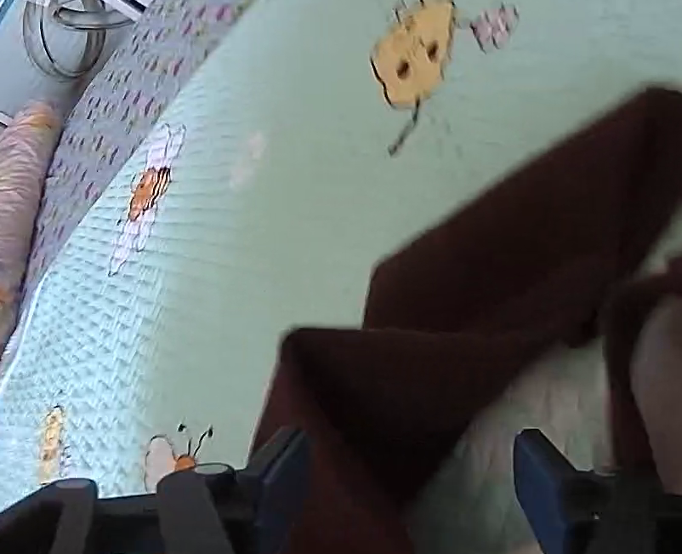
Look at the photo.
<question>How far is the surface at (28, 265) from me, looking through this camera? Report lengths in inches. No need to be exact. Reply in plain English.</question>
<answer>46in.</answer>
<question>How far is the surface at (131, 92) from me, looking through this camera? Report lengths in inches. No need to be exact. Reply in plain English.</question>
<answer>41in.</answer>
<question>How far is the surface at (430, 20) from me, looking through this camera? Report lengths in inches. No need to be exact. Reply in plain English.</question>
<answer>15in.</answer>
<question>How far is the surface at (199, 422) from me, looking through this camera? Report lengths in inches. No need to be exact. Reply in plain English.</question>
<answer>16in.</answer>
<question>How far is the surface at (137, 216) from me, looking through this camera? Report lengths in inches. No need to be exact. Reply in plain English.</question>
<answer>27in.</answer>
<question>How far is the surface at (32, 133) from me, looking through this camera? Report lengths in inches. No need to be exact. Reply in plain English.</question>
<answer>54in.</answer>
